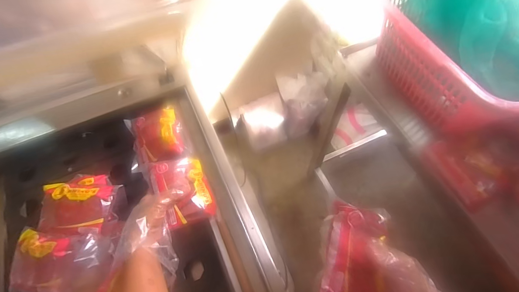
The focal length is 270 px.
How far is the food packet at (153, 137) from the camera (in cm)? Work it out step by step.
Endpoints: (134, 148), (184, 131)
Physical size ≈ 11.8 cm
Size in the image = √((184 - 134)² + (148 - 131)²) = 53 px
Depth = focal length · physical size / size in the image = 270 · 11.8 / 53 = 60.1 cm
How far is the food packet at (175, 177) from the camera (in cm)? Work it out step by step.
Endpoints: (169, 160), (193, 222)
Physical size ≈ 12.7 cm
Size in the image = √((193 - 169)² + (222 - 160)²) = 66 px
Depth = focal length · physical size / size in the image = 270 · 12.7 / 66 = 52.0 cm
